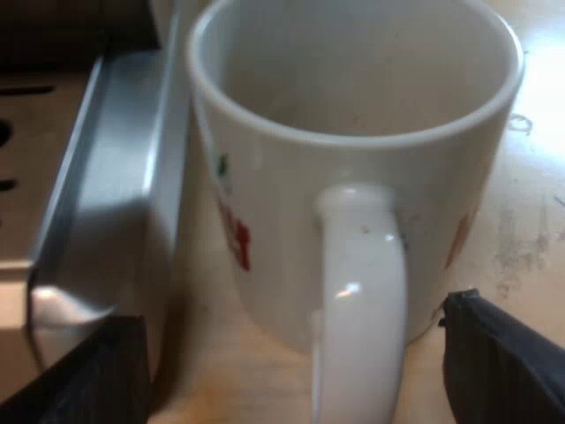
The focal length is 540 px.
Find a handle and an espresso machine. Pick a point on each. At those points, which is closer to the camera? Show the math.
Handle: pixel (359, 330), depth ≈ 10.2 cm
Espresso machine: pixel (94, 84), depth ≈ 18.9 cm
Comparison: 10.2 < 18.9
Closer: handle
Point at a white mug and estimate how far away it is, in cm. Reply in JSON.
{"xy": [351, 117], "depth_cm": 19.5}
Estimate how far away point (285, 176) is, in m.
0.122
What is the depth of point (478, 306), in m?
0.104
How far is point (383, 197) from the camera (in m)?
0.120
